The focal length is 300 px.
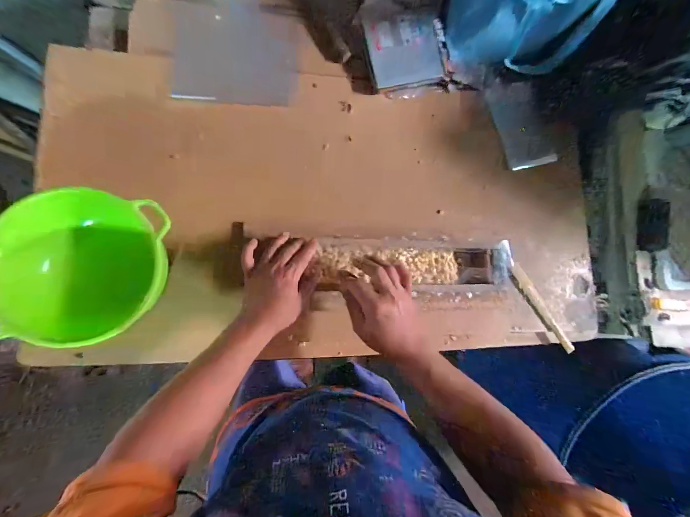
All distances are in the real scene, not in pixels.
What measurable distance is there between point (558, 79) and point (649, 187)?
304mm

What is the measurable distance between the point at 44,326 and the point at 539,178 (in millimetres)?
922

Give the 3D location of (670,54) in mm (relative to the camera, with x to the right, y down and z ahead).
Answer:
(586, -368, 548)

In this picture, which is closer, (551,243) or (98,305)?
(98,305)

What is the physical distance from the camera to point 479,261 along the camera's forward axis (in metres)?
0.57

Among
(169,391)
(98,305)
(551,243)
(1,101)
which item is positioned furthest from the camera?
(1,101)

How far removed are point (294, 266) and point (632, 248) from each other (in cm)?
71.8

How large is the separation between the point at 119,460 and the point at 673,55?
39.67 inches

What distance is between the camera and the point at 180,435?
322mm

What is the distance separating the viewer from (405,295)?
1.416ft

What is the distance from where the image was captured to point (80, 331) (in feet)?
1.52

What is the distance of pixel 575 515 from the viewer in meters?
0.28

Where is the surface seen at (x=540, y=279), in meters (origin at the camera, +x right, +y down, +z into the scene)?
(0.405, 0.044, 0.632)

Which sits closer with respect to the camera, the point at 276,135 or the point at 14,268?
the point at 14,268

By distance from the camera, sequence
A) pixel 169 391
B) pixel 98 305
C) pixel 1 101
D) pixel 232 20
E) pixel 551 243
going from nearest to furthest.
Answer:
pixel 169 391, pixel 98 305, pixel 232 20, pixel 551 243, pixel 1 101

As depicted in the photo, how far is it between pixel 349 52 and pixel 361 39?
0.03 meters

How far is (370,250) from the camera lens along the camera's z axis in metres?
0.52

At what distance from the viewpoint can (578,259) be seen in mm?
632

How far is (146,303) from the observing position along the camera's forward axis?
16.70 inches

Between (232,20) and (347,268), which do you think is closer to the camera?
(347,268)

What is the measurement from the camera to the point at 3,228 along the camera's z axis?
40.0cm

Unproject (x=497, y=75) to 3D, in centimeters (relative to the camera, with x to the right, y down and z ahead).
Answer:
(31.1, -37.5, 62.2)

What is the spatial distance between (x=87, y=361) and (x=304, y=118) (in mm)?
579
